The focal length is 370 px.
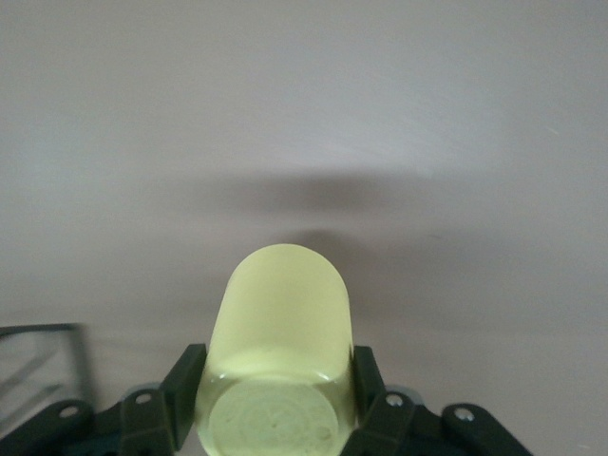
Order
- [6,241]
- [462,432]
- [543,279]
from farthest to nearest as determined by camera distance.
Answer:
[6,241]
[543,279]
[462,432]

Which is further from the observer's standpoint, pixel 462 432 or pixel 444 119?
pixel 444 119

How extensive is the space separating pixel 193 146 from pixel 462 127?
8.20 inches

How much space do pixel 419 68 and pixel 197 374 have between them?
24.9cm

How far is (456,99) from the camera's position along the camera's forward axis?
269 millimetres

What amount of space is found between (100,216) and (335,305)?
25.3cm

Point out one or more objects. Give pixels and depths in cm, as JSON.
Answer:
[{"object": "yellow cup", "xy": [280, 366], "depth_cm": 11.1}]

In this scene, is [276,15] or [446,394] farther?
[446,394]

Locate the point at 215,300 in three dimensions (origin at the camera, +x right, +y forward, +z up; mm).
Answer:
(-78, 316, -61)

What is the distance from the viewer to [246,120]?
0.943 ft

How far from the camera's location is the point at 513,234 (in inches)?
11.04

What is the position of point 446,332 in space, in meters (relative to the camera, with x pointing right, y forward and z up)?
(0.114, 0.298, -0.084)

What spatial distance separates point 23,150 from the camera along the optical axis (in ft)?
1.020

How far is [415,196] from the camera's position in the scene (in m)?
0.283

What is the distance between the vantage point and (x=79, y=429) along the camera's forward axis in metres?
0.100

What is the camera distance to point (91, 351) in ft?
1.103

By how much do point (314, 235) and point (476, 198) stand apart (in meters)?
0.127

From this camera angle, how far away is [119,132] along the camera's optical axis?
0.983 feet
